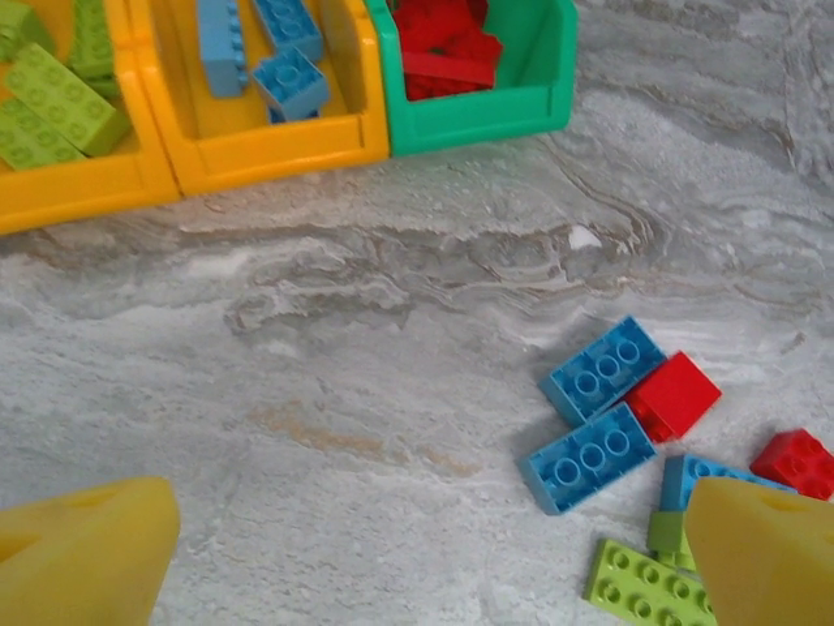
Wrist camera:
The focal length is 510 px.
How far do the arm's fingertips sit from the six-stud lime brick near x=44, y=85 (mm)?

345 mm in a straight line.

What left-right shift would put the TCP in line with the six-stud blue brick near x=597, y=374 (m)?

About 0.091 m right.

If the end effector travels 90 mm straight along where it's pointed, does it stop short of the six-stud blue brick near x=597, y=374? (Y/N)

Y

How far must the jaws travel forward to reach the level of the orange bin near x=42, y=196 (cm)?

Roughly 19.0 cm ahead of the tips.

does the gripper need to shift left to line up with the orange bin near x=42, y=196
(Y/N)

Y

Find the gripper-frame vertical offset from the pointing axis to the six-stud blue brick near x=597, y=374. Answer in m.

Shift 0.078 m down.

